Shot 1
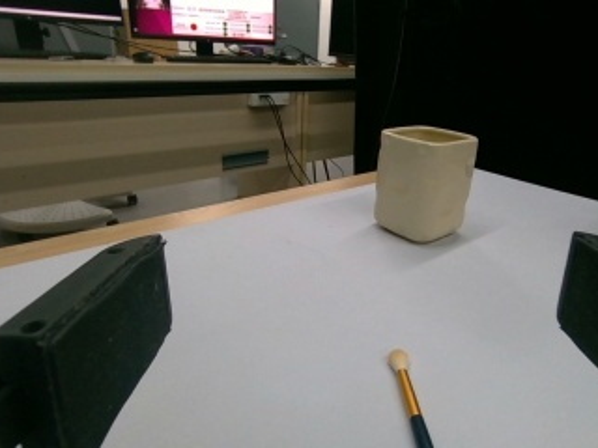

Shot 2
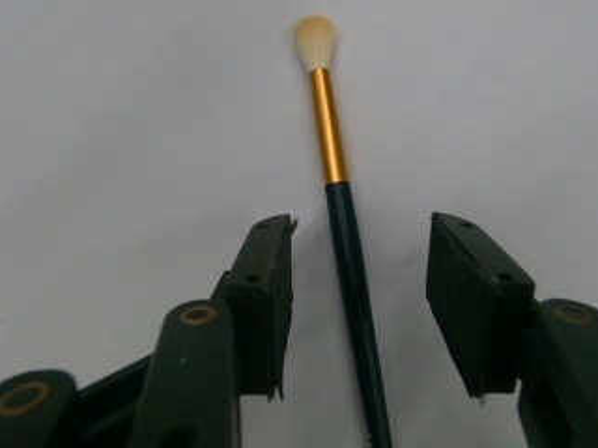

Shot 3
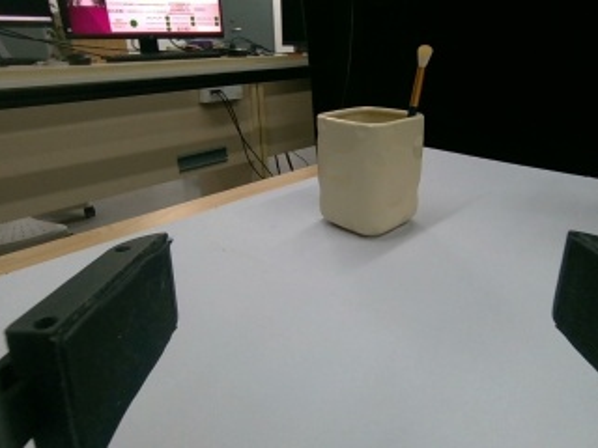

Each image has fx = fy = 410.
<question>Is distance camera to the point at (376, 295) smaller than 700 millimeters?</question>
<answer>yep</answer>
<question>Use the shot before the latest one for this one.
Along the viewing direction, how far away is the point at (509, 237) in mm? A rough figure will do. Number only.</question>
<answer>120</answer>
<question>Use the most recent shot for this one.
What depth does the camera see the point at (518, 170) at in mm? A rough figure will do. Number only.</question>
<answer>551</answer>
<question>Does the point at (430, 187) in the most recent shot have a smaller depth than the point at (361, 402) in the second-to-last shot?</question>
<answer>nope</answer>
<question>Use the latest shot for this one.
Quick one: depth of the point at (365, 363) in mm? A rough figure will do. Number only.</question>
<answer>235</answer>
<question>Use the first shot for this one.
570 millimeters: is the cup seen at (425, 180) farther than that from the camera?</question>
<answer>nope</answer>
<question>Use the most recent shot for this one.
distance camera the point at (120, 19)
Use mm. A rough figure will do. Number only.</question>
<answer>1556</answer>
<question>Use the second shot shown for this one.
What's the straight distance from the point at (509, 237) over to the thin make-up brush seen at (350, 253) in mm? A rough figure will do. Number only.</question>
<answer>49</answer>
